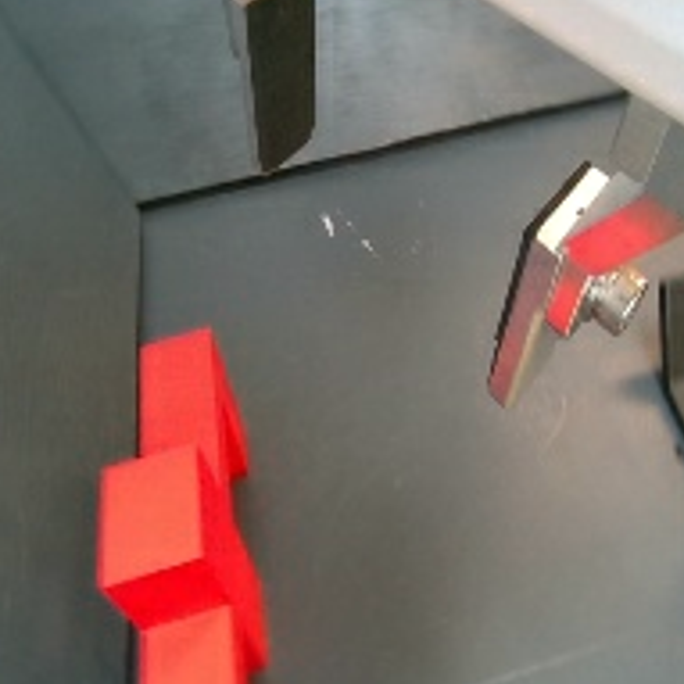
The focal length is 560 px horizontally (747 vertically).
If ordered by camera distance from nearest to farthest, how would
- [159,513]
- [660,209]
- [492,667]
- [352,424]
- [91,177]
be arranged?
[660,209] → [159,513] → [492,667] → [352,424] → [91,177]

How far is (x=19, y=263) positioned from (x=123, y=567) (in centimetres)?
17.9

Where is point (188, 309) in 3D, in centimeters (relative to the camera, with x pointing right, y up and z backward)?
(-9.3, 1.5, -34.0)

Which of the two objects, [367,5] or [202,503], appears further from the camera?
[367,5]

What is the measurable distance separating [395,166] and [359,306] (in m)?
0.094

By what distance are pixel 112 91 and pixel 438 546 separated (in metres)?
0.295

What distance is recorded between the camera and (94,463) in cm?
27.0

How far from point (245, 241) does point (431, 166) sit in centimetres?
13.0

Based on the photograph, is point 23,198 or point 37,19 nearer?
point 23,198

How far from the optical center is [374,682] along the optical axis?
0.777ft

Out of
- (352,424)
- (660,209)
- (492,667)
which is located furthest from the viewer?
(352,424)

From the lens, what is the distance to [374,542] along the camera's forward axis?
265 mm

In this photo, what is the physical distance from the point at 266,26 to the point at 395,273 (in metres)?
0.223

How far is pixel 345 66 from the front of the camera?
373 mm

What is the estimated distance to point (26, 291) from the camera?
284 millimetres

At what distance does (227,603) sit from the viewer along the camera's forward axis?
18.9cm

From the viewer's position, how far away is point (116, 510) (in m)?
0.173

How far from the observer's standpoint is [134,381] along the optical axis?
30.9 centimetres

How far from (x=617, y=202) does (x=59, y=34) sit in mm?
373

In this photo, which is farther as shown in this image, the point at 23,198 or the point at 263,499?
the point at 23,198

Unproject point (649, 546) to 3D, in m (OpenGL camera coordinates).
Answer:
(0.142, -0.071, -0.253)

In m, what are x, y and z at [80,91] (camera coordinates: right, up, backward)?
(-0.170, 0.122, -0.367)

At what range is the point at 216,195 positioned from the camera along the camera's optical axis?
1.260 ft
